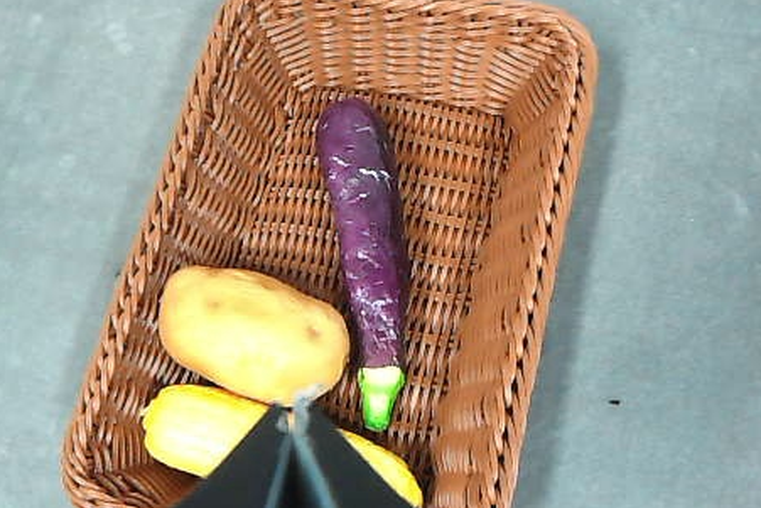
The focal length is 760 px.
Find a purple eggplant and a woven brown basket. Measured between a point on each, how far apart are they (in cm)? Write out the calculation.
Purple eggplant: at (365, 233), depth: about 37.1 cm
Woven brown basket: at (525, 257), depth: about 34.7 cm
Gap across the image: about 7.2 cm
Depth gap = 37.1 - 34.7 = 2.4 cm
Total distance = sqrt(gap across the image^2 + depth gap^2) = sqrt(7.2^2 + 2.4^2) = 7.6 cm
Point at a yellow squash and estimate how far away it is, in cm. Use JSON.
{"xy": [191, 429], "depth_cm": 34.8}
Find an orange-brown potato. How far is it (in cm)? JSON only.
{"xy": [252, 333], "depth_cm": 34.2}
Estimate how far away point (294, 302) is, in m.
0.351
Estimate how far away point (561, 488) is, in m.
0.369
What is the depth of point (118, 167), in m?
0.459
